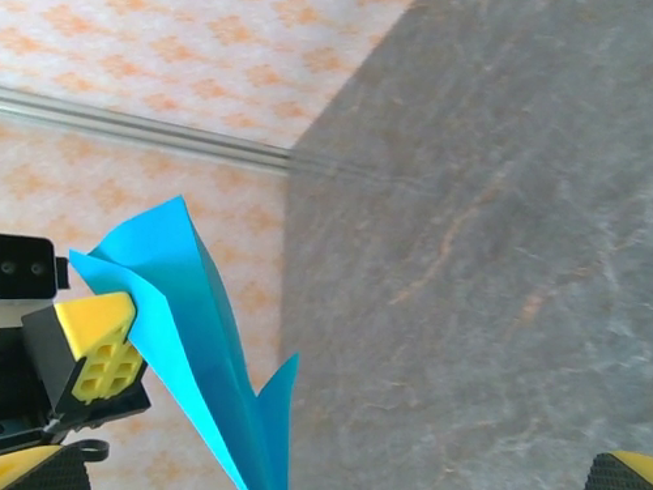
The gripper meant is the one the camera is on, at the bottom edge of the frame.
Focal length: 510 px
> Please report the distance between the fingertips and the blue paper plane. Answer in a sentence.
It measures 21.0 centimeters.
